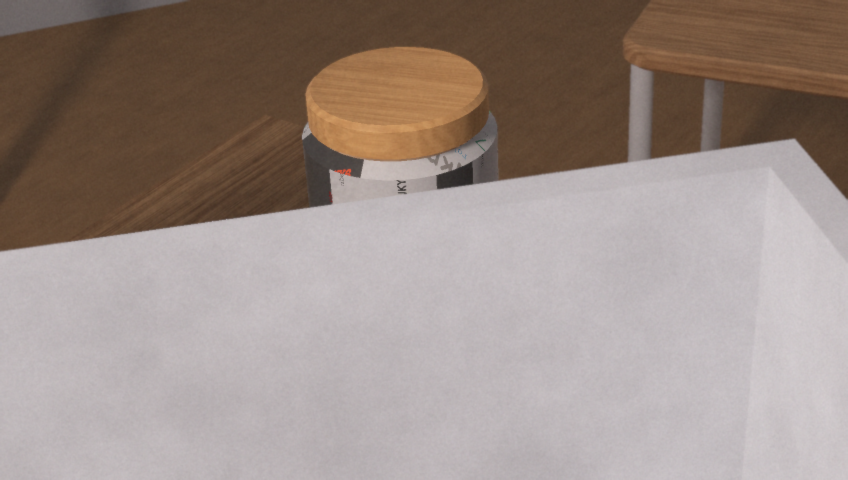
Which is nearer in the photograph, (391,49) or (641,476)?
(641,476)

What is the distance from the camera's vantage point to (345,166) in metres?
0.55

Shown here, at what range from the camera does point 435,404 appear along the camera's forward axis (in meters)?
0.37

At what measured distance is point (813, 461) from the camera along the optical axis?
0.35 metres

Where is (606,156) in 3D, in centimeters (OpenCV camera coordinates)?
(30.2, -13.8, 248.0)

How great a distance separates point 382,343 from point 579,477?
0.07 meters

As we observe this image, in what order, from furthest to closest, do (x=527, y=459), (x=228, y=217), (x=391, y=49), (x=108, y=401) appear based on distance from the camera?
(x=228, y=217) > (x=391, y=49) > (x=527, y=459) > (x=108, y=401)

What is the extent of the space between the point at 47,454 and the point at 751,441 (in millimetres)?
177

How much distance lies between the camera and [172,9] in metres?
3.07

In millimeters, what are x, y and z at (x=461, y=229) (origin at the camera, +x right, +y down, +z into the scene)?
(9, -2, 341)

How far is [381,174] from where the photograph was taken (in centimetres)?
54.6

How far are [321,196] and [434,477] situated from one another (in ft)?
0.68

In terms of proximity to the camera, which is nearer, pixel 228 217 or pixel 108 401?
pixel 108 401

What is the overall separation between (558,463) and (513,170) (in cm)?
208.1

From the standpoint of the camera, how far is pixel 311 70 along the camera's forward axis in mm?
2804

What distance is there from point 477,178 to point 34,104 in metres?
2.31

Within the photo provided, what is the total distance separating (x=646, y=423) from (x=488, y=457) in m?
0.04

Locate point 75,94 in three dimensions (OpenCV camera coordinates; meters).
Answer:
(-0.643, -0.269, 2.766)

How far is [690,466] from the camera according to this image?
1.293ft

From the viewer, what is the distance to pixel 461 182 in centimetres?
55.4

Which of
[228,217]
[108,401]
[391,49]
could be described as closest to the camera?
[108,401]

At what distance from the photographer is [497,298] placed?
0.35 m

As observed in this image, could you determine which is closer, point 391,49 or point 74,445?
point 74,445
